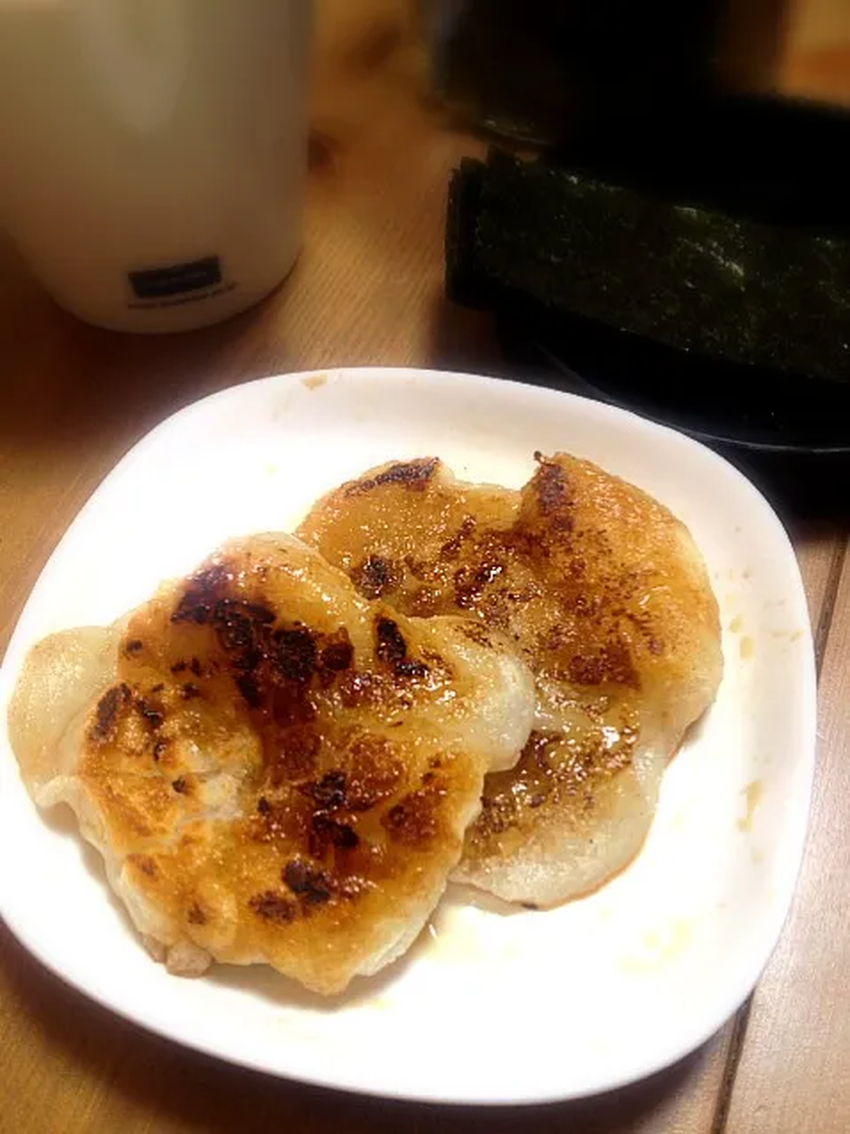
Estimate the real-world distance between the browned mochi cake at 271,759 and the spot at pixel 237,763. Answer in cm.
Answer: 0.7 cm.
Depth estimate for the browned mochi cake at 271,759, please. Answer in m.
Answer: 0.341 m.
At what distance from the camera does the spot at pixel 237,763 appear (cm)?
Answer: 34.2 cm.
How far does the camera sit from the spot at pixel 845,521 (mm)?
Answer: 418 mm.
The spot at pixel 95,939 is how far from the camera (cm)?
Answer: 33.5 cm.
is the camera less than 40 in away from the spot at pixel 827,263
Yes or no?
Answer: Yes.
